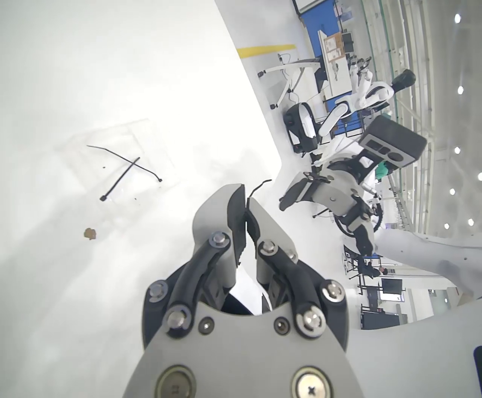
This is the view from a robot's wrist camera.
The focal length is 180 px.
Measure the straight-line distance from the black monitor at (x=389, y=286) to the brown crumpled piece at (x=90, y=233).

I'd say 6523 millimeters.

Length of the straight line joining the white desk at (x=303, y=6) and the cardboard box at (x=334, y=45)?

~3714 millimeters

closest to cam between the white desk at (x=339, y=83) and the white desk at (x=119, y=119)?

The white desk at (x=119, y=119) is closest.

